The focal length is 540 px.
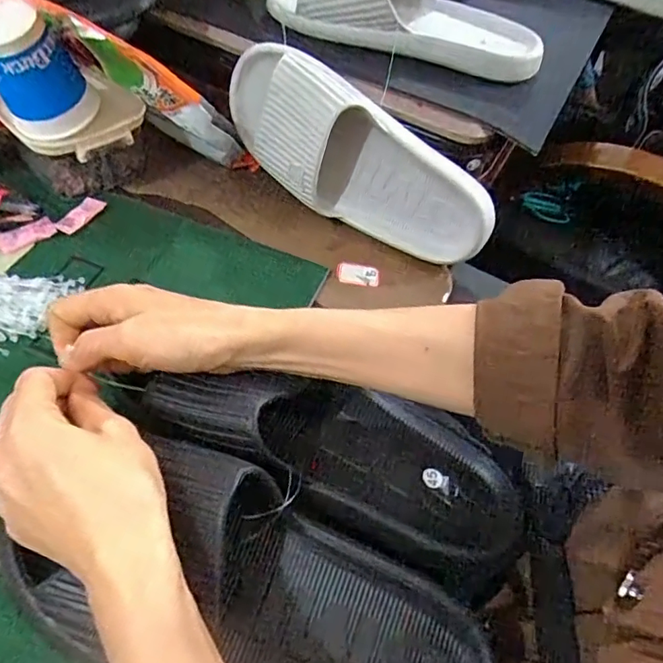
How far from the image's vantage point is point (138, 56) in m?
0.394

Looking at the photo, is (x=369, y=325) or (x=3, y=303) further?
(x=3, y=303)

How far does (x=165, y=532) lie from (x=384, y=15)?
1.409ft

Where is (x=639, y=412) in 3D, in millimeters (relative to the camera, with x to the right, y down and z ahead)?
(158, 42, 277)

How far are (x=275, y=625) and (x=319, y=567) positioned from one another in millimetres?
36

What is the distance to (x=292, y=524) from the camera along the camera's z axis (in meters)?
0.307

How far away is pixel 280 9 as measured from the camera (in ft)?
1.615

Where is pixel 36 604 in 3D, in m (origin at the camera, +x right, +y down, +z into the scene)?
(-0.148, 0.136, 0.275)

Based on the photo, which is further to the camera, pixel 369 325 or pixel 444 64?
pixel 444 64

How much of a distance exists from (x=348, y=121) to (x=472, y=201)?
0.122m

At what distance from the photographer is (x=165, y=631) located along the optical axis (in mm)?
229

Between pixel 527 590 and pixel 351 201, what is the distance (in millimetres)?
324

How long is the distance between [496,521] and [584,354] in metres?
0.118

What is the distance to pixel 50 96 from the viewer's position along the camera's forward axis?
1.337 ft

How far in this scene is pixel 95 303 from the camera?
1.057 feet

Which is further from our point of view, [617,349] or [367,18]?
[367,18]

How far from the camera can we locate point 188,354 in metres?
0.307

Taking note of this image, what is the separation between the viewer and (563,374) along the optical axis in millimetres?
293

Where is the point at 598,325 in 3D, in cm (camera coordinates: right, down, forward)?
(14.3, -0.3, 28.7)

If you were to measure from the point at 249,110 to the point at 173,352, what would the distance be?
270 millimetres

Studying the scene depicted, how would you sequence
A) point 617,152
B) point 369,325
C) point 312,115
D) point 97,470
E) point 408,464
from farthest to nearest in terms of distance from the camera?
point 617,152, point 312,115, point 408,464, point 369,325, point 97,470

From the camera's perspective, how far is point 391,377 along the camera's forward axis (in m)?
0.324

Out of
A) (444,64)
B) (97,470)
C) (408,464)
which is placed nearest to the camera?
(97,470)
